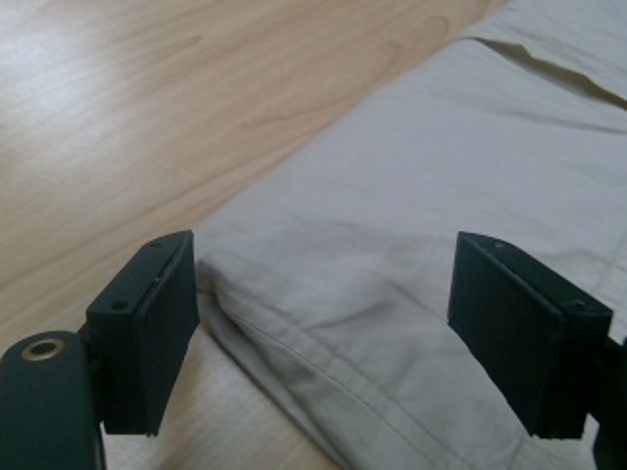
For this image, is the camera closer to the beige garment at (477, 196) or not, when compared with the spot at (580, 36)?

yes

For the spot at (588, 328) and the spot at (412, 441), which is farther from the camera?

the spot at (412, 441)

Is the camera closer to the spot at (363, 196) than to the spot at (559, 175)?

yes

